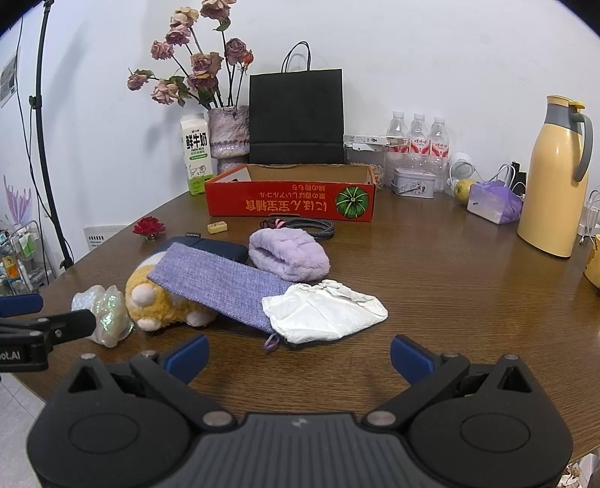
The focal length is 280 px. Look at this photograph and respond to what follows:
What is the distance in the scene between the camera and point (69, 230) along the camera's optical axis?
1092 millimetres

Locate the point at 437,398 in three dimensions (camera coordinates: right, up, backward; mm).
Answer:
(37, -35, -64)

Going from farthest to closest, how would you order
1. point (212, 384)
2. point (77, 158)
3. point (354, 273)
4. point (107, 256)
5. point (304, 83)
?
point (77, 158)
point (304, 83)
point (107, 256)
point (354, 273)
point (212, 384)

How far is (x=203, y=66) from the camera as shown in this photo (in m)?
0.499

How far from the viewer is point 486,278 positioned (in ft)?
1.033

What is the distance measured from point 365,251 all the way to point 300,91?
1.582ft

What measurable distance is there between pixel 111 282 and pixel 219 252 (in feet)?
0.561

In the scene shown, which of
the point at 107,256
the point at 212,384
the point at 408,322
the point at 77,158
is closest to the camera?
the point at 212,384

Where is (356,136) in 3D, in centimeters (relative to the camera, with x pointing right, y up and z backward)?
(14.1, 34.0, -64.1)

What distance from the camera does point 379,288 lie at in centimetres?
30.7

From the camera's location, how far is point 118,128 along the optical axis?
0.806 m

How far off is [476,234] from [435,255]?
16.4 centimetres

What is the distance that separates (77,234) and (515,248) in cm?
170.2

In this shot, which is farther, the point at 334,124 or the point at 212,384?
the point at 334,124

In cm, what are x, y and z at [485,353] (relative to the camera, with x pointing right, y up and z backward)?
(16.9, -7.5, -20.6)

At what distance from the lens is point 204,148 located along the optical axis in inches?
26.62

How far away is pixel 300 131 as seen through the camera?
64.8cm

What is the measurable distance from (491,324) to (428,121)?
2.194 ft

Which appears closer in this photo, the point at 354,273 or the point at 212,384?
the point at 212,384

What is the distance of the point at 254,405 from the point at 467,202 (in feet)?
2.169

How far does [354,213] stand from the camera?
481mm

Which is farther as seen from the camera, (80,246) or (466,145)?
(80,246)

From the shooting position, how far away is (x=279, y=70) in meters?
0.661
